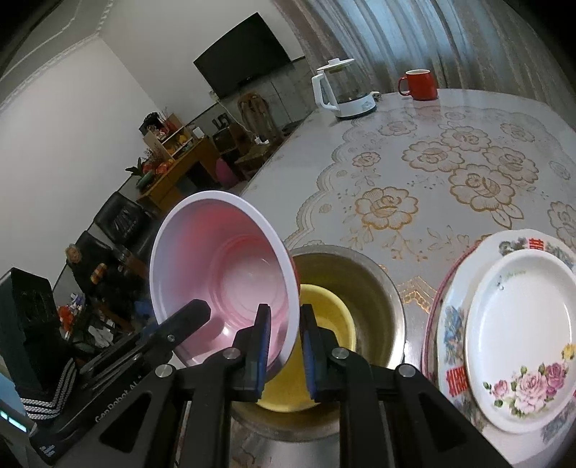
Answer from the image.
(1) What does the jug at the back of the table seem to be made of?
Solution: Clear glass or plastic, with white trim
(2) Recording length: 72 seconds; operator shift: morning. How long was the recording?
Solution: 72 seconds
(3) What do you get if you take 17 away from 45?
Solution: 28
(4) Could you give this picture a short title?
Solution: Bowls and plates on a floral tablecloth
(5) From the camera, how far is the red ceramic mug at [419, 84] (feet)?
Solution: 1.3 ft
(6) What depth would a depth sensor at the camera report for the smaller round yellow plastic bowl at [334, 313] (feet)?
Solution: 0.6 ft
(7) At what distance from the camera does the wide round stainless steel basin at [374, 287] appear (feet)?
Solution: 0.5 ft
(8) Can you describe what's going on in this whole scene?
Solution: A black gripper holds a pink bowl above a yellow bowl and a metal bowl on a table with a flowery cloth. Floral plates sit to the right, and a clear jug and a red mug stand near the back. Beyond the table is a cluttered room with dark chairs and a wooden desk.
